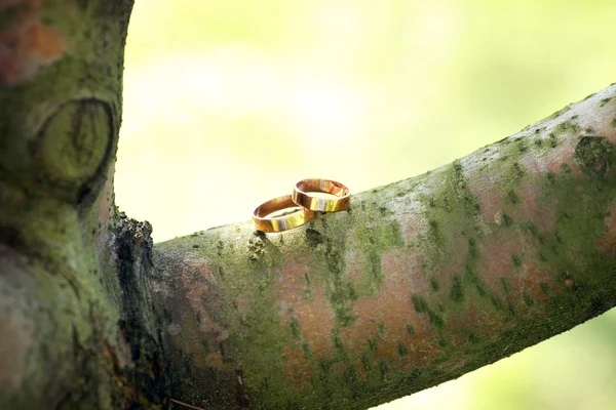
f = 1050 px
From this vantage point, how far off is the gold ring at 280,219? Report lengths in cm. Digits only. 37.5
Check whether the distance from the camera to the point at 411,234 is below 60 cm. yes
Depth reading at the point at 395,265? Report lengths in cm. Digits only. 35.1
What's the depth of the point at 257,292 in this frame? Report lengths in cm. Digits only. 35.1
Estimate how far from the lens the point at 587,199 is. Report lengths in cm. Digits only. 34.0
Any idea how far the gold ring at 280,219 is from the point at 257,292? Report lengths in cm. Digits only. 3.5
